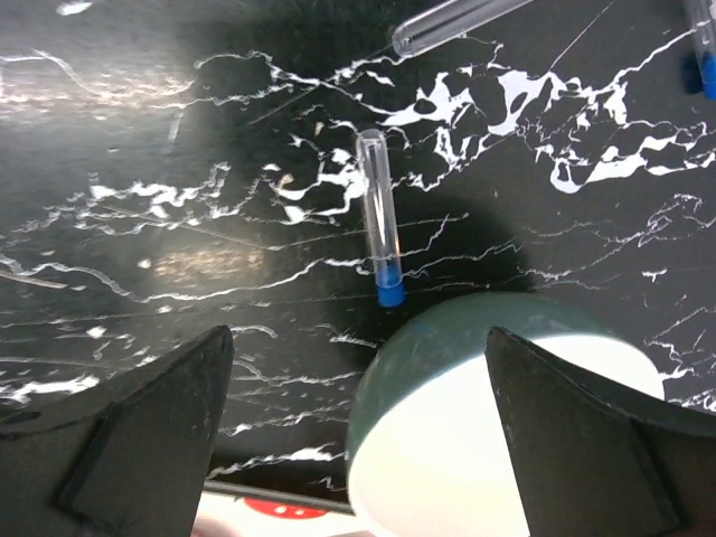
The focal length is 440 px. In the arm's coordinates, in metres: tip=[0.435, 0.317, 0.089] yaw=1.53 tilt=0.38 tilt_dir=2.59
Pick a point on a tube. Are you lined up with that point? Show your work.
Tube: at (371, 148)
Where the gripper would land: (328, 235)
Error right in the image: about 0.020 m
Error up in the image: about 0.042 m
Image right, in the arm's axes = (cos(yaw), sin(yaw)) = (cos(1.53), sin(1.53)) = (0.041, 0.999)
Image up, in the arm's axes = (-sin(yaw), cos(yaw)) = (-0.999, 0.041)
Move = error right * image right + error up * image up = 0.020 * (0.041, 0.999) + 0.042 * (-0.999, 0.041) = (-0.041, 0.022) m
New position = tip + move = (0.435, 0.317) + (-0.041, 0.022) = (0.394, 0.339) m
Distance to move = sqrt((-0.041)^2 + 0.022^2) = 0.047 m
Lined up (within 0.02 m)? 0.047 >= 0.02, so no
